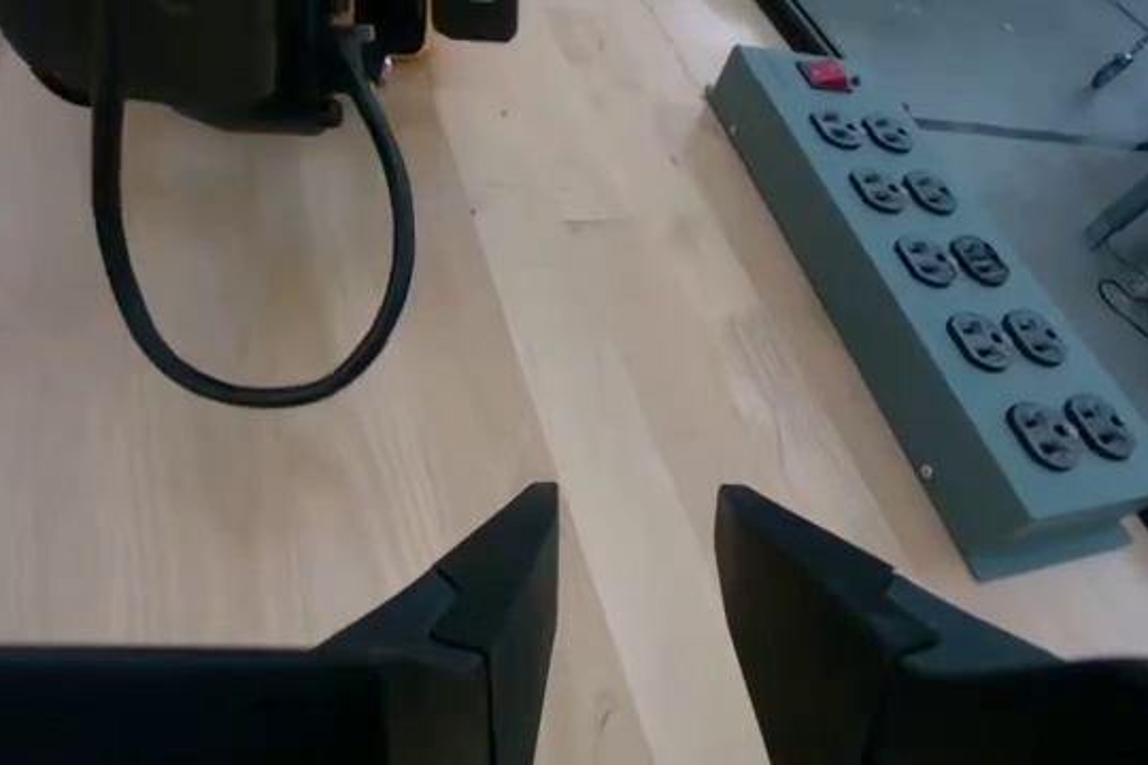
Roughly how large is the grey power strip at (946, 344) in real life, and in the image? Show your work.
Physical size ≈ 33.2 cm
Opposite edges: (732, 53), (1099, 551)
Size in the image = √((1099 - 732)² + (551 - 53)²) = 619 px
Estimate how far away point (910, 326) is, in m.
0.315
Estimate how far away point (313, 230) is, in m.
0.291
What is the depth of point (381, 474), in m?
0.240
